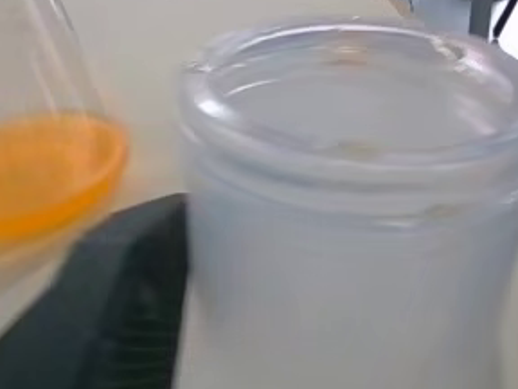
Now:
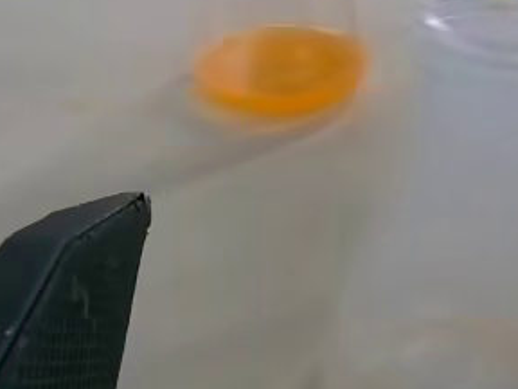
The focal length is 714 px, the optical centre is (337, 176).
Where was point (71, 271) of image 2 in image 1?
on the gripper
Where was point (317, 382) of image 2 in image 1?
out of view
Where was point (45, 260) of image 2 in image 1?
on the gripper
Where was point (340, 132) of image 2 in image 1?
hidden
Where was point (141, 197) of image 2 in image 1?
on the gripper
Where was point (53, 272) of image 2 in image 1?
on the gripper
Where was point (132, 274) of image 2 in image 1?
on the gripper
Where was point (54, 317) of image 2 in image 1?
on the gripper
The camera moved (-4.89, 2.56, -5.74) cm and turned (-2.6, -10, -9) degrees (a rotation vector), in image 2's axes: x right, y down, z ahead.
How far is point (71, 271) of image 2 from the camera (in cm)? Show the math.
In image 1: it moves with the camera, so can't triangulate
Estimated depth: about 7.2 cm
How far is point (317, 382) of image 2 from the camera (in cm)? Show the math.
In image 1: out of view, so can't triangulate
Estimated depth: about 22.4 cm
